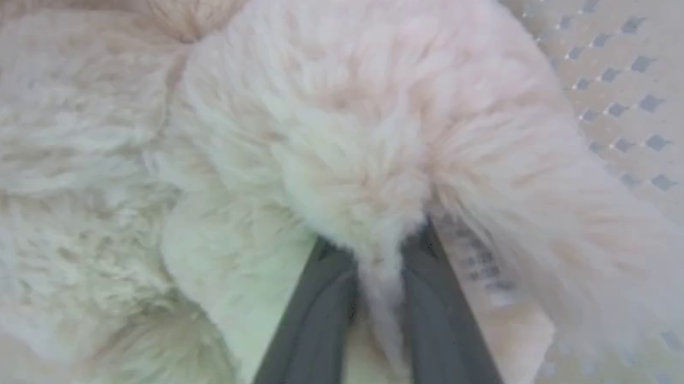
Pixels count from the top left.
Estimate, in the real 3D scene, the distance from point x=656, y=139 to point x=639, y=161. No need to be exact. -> 1 centimeter
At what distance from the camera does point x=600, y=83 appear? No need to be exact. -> 13 centimeters
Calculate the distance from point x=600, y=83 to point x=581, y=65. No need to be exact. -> 1 centimeter
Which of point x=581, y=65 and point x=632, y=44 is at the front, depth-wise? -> Point x=632, y=44
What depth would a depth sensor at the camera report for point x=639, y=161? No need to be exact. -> 12 centimeters
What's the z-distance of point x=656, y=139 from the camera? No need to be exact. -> 12 centimeters
